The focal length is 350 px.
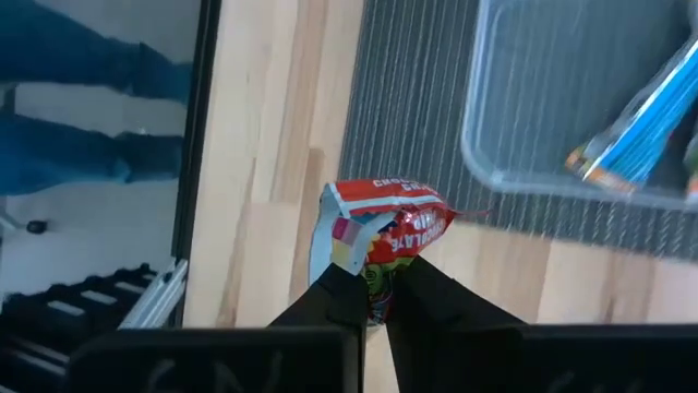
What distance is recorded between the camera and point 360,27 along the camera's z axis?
0.260 metres

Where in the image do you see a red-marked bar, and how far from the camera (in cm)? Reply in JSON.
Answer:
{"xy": [384, 236], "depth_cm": 8.4}

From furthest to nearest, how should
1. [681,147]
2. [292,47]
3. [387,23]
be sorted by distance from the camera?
[292,47] → [387,23] → [681,147]

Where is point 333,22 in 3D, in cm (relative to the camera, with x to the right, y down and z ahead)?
(-1.1, -13.0, 26.6)

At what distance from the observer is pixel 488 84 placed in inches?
9.29

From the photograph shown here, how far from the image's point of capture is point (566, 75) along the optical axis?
0.730ft

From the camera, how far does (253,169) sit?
28.8cm

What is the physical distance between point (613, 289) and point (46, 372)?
49.5 centimetres

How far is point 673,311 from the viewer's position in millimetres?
212

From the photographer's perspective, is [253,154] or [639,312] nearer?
[639,312]

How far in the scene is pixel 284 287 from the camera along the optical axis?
0.284m

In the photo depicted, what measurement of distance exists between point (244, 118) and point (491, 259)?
0.215 metres

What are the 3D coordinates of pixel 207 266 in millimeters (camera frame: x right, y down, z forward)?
(-119, 61, 302)

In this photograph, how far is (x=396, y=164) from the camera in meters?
0.255

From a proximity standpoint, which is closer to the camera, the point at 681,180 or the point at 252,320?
the point at 681,180

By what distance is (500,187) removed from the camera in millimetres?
236

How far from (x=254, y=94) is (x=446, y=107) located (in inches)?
5.91

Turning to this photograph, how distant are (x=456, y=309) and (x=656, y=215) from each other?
224mm
